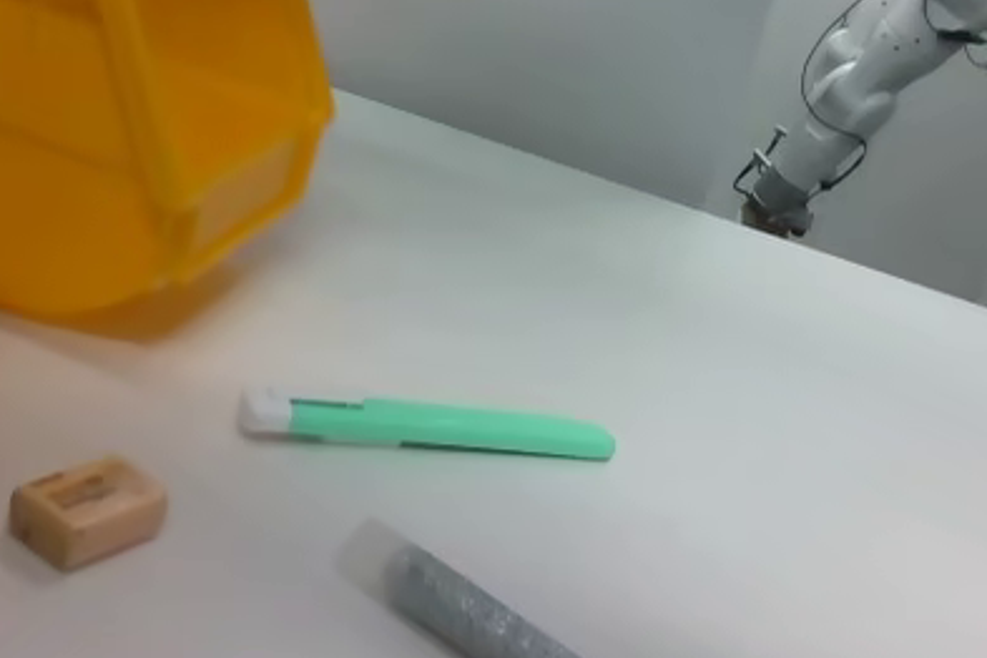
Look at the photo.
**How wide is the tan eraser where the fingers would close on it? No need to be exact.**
0.02 m

